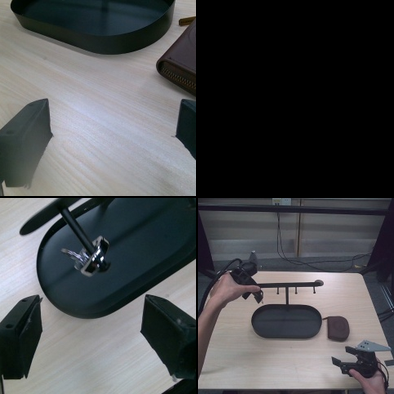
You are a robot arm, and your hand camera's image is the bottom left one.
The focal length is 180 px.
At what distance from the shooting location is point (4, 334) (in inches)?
2.51

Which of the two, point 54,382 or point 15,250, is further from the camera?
point 54,382

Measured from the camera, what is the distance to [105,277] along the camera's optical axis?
0.284 meters

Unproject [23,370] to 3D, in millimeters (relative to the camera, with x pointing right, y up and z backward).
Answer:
(-31, -31, -71)

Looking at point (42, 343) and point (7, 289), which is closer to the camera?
point (7, 289)

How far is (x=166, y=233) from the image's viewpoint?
0.299 m

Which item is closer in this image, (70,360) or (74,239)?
(74,239)

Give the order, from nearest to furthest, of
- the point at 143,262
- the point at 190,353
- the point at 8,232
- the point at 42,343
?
the point at 190,353 < the point at 8,232 < the point at 42,343 < the point at 143,262

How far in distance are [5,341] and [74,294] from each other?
0.695ft

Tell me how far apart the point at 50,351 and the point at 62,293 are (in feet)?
0.319

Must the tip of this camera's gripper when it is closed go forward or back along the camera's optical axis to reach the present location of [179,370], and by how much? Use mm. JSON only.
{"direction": "back", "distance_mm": 36}

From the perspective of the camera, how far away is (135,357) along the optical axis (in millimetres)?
315

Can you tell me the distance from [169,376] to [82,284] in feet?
0.755

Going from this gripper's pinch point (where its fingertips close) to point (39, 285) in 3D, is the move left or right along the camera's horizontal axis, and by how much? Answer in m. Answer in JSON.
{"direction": "left", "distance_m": 0.084}

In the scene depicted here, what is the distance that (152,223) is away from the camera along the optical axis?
29.1 cm

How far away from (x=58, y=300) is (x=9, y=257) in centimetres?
9.7

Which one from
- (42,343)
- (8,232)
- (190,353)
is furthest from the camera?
(42,343)

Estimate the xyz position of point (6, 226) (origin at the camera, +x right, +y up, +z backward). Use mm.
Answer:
(-132, 101, -241)

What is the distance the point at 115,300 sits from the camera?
29.3 cm

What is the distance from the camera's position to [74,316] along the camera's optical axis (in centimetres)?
26.3

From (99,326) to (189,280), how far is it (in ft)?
0.564

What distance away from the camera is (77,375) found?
294mm

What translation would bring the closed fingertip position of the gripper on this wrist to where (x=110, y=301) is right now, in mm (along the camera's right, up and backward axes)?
(25, -1, -178)

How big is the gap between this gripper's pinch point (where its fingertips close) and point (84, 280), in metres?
0.167

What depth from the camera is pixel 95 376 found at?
302 mm

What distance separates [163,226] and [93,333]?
20.5cm

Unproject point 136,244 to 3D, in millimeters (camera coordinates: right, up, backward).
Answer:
(60, 82, -289)
